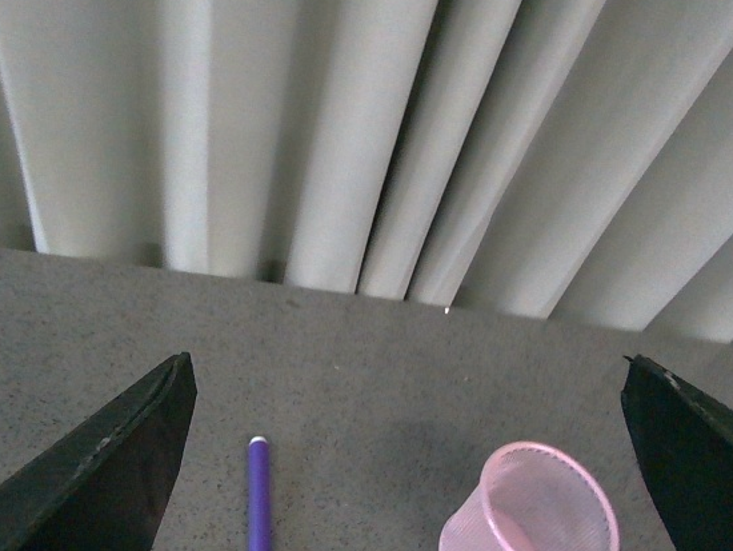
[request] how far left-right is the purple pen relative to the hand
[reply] left 74 millimeters
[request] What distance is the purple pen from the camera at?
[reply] 356 millimeters
